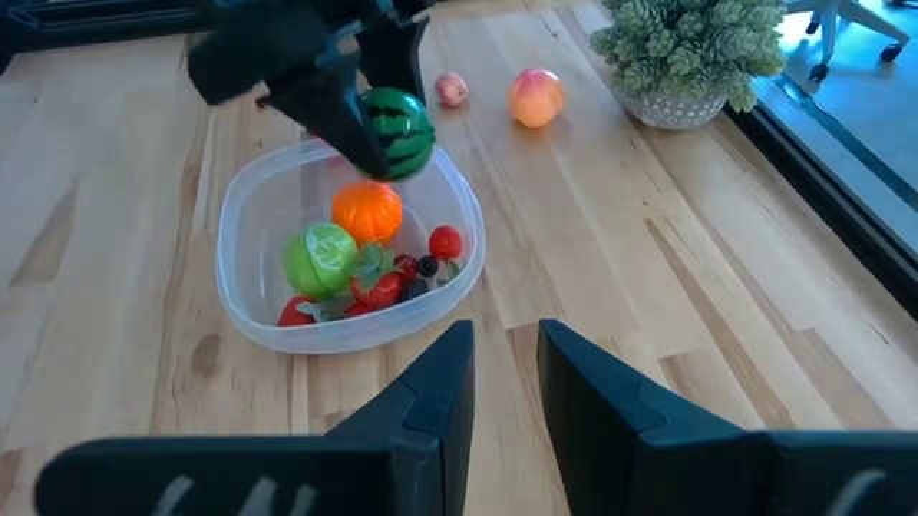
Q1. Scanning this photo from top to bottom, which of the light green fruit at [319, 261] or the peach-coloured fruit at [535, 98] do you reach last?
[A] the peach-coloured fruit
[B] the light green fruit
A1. [B]

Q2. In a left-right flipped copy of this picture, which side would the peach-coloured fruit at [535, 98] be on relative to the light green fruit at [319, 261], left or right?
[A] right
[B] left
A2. [B]

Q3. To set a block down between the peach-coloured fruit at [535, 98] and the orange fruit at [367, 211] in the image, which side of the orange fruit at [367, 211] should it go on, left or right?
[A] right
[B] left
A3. [A]

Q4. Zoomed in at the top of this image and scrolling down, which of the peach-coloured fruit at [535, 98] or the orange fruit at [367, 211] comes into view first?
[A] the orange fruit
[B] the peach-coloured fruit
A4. [B]

